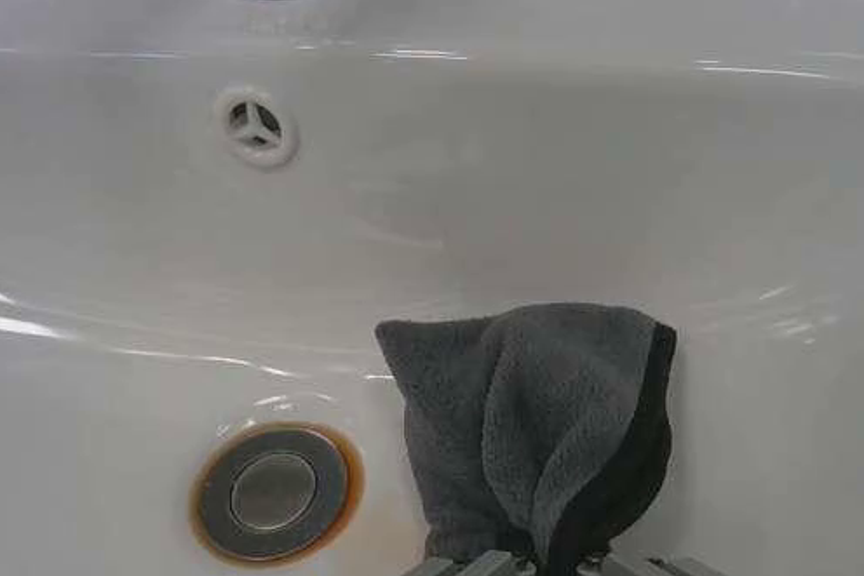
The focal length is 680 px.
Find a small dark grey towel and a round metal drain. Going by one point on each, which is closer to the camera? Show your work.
Small dark grey towel: at (532, 427), depth: about 18.4 cm
Round metal drain: at (272, 496), depth: about 26.5 cm
Comparison: 18.4 < 26.5
Closer to the camera: small dark grey towel
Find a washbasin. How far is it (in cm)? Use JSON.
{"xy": [845, 216], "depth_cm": 20.8}
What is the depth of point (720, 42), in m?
0.209
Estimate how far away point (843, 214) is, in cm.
20.8
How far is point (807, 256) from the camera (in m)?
0.218
